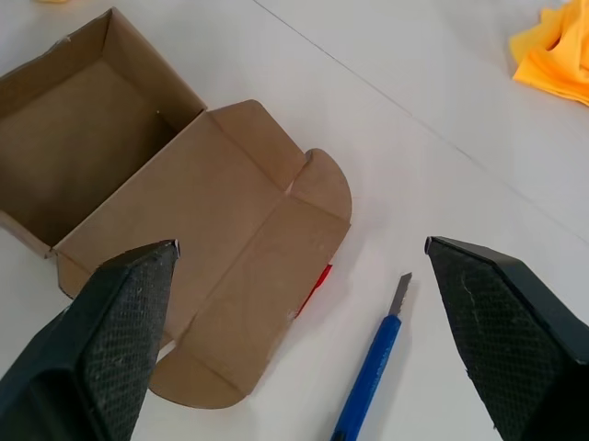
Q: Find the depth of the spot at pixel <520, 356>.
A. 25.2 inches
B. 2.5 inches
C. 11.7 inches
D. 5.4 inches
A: B.
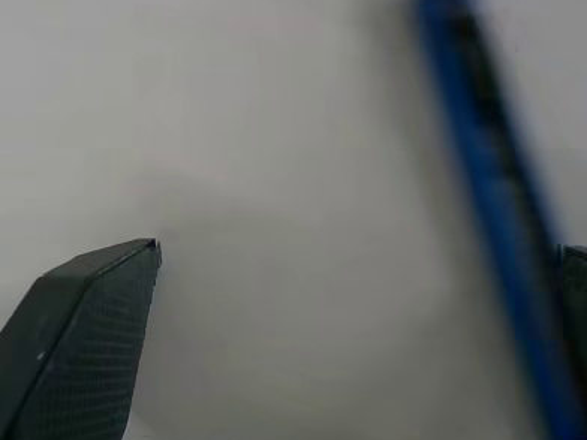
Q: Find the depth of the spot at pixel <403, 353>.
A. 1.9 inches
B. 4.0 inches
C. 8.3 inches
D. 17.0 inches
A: B.
